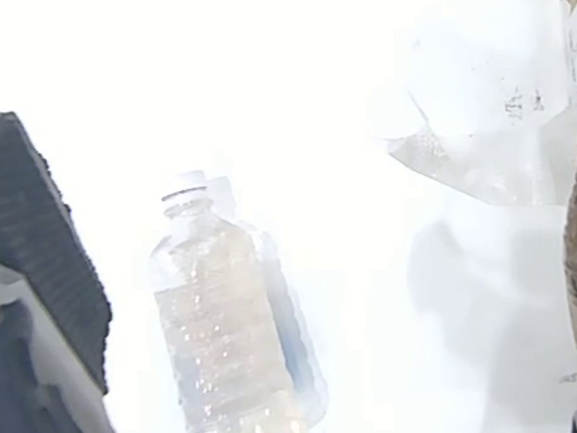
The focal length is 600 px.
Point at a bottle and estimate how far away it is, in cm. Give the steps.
Pixel: (243, 412)
Opposite edges: (166, 342), (271, 313)
Apparent span = sqrt((271 - 166)**2 + (342 - 313)**2) = 109 px
True span ~ 6.5 cm
Depth = focal length * true span / apparent span = 600 * 6.5 / 109 = 35.8 cm
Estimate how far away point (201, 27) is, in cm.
42.4
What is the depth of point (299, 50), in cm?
40.9
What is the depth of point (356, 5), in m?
0.406
